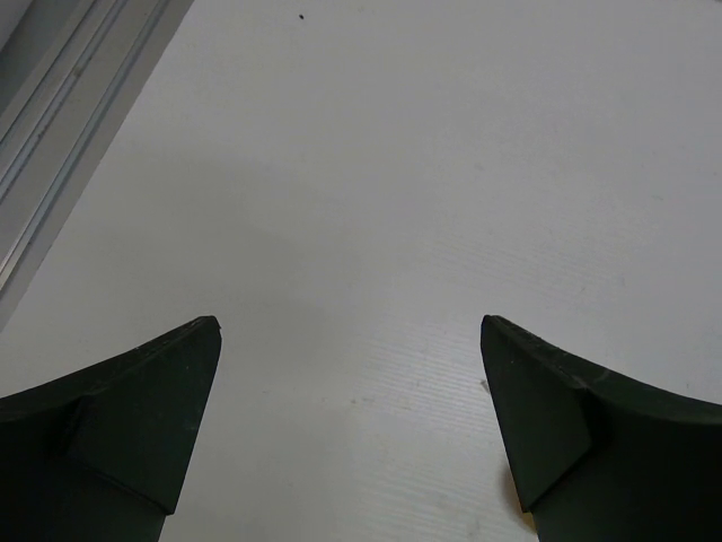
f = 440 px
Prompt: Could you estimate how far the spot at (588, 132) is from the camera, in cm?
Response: Roughly 35.9 cm

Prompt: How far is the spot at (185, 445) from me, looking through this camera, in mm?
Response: Roughly 124 mm

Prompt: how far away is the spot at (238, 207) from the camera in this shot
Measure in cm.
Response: Roughly 28.7 cm

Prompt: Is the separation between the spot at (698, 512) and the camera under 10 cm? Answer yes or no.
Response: Yes

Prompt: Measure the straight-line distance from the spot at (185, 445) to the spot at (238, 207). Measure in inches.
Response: Roughly 7.5 in

